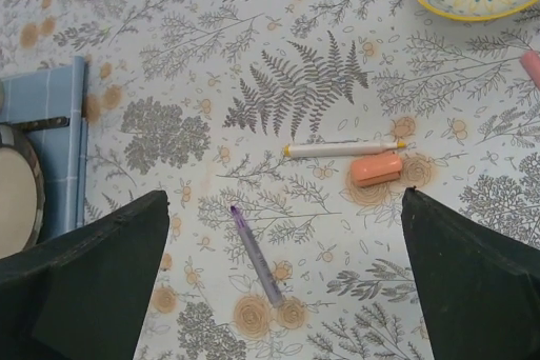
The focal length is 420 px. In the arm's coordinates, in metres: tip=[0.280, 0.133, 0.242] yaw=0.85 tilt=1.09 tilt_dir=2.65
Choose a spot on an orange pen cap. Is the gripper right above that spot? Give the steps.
Orange pen cap: at (380, 168)
Where the gripper would land: (399, 211)
Offset right in the image ≈ -0.011 m
Offset up in the image ≈ 0.035 m
Image right, in the arm's axes = (cos(yaw), sin(yaw)) = (cos(0.85), sin(0.85)) = (0.660, 0.751)
Image up, in the arm's axes = (-sin(yaw), cos(yaw)) = (-0.751, 0.660)
Move = offset right · image right + offset up · image up = -0.011 · (0.660, 0.751) + 0.035 · (-0.751, 0.660) = (-0.034, 0.015) m
Target = tip + move = (0.280, 0.133) + (-0.034, 0.015) = (0.246, 0.148) m
Length of the move = √((-0.034)² + 0.015²) = 0.037 m
Lined up (within 0.02 m)? 0.037 ≥ 0.02, so no
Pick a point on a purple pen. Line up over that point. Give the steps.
Purple pen: at (250, 242)
Where the gripper would land: (399, 211)
Offset right in the image ≈ -0.140 m
Offset up in the image ≈ -0.028 m
Image right, in the arm's axes = (cos(yaw), sin(yaw)) = (cos(0.85), sin(0.85)) = (0.660, 0.751)
Image up, in the arm's axes = (-sin(yaw), cos(yaw)) = (-0.751, 0.660)
Move = offset right · image right + offset up · image up = -0.140 · (0.660, 0.751) + (-0.028) · (-0.751, 0.660) = (-0.071, -0.124) m
Target = tip + move = (0.280, 0.133) + (-0.071, -0.124) = (0.209, 0.009) m
Length of the move = √((-0.071)² + (-0.124)²) = 0.143 m
Lined up to begin with (within 0.02 m)? 0.143 ≥ 0.02, so no
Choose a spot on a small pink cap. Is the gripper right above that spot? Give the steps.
Small pink cap: at (535, 66)
Where the gripper would land: (399, 211)
Offset right in the image ≈ 0.111 m
Offset up in the image ≈ 0.110 m
Image right, in the arm's axes = (cos(yaw), sin(yaw)) = (cos(0.85), sin(0.85)) = (0.660, 0.751)
Image up, in the arm's axes = (-sin(yaw), cos(yaw)) = (-0.751, 0.660)
Move = offset right · image right + offset up · image up = 0.111 · (0.660, 0.751) + 0.110 · (-0.751, 0.660) = (-0.009, 0.156) m
Target = tip + move = (0.280, 0.133) + (-0.009, 0.156) = (0.271, 0.289) m
Length of the move = √((-0.009)² + 0.156²) = 0.156 m
Lined up (within 0.02 m)? 0.156 ≥ 0.02, so no
